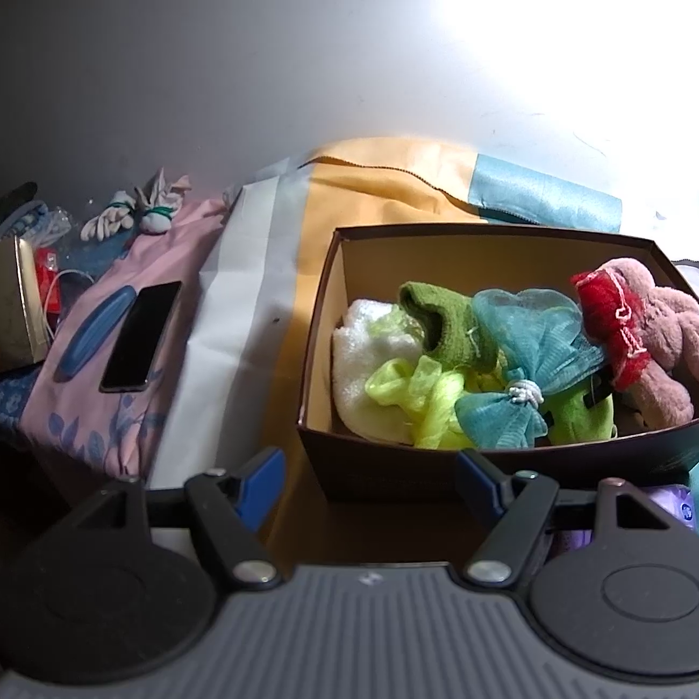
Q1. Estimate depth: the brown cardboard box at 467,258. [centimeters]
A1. approximately 35.7 cm

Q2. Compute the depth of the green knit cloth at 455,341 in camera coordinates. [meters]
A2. approximately 0.266 m

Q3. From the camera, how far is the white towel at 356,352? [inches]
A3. approximately 11.9 in

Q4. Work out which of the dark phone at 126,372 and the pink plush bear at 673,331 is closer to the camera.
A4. the pink plush bear

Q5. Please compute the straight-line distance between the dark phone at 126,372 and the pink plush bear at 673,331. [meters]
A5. approximately 0.544 m

